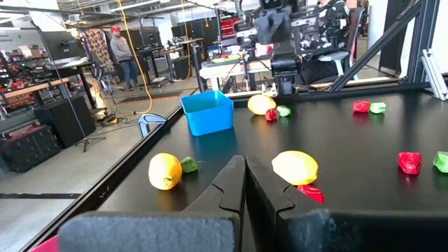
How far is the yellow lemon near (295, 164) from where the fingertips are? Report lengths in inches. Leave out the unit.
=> 9.1
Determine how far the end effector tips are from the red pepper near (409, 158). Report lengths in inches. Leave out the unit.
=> 12.9
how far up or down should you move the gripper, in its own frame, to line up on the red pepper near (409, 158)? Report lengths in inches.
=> down by 3.7
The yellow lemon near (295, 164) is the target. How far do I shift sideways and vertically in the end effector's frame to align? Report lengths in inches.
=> right by 3.4, down by 4.0
